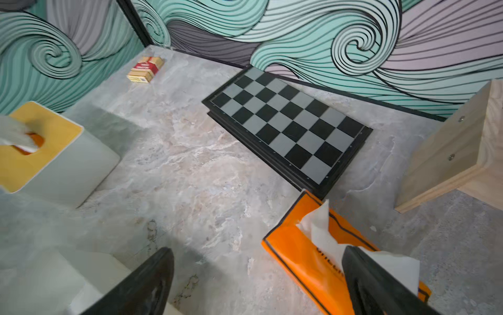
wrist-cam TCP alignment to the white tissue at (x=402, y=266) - Right by 13.4 centimetres, then down by 7.0 centimetres.
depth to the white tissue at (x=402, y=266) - 16.2 centimetres.
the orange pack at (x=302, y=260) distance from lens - 18.9 centimetres.
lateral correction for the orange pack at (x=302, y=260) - Right.
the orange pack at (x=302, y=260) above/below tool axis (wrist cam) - Down by 9.1 centimetres.
